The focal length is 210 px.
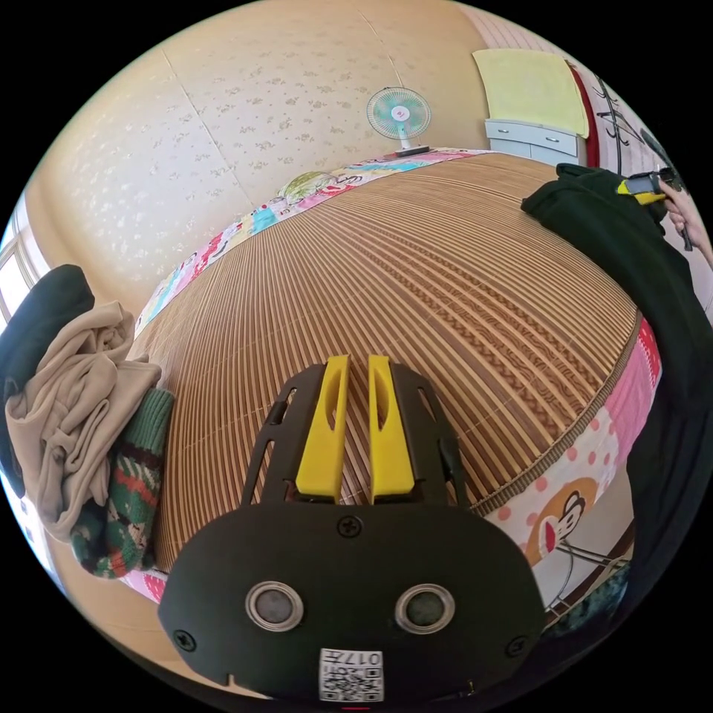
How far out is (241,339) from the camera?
0.248 meters

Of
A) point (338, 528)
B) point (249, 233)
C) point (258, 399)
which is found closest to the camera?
point (338, 528)

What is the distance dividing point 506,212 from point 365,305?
0.320 meters

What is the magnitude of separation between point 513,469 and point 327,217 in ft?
1.969

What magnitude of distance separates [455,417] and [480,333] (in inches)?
2.87

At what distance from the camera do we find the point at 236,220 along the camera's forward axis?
1157 millimetres

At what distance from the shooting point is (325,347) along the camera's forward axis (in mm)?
194

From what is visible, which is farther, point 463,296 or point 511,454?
point 463,296

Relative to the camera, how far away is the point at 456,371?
0.139 meters

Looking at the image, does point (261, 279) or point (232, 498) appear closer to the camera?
point (232, 498)

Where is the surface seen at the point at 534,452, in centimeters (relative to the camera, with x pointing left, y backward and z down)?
(-10.5, -9.2, 5.3)

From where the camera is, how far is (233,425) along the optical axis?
6.93 inches

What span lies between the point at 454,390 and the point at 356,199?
613 millimetres

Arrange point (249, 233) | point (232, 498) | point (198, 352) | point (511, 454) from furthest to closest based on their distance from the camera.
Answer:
point (249, 233), point (198, 352), point (232, 498), point (511, 454)

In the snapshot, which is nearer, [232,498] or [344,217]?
[232,498]

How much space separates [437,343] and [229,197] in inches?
68.94

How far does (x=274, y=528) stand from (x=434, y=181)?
71.5cm

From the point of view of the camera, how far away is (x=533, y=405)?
10.6 centimetres

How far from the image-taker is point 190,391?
0.751ft

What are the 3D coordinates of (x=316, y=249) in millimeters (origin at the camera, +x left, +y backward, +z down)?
(78, -345, -209)

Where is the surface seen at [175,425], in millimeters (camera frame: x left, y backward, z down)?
(242, -203, 81)

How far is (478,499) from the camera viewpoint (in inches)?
3.61

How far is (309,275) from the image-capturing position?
0.293m
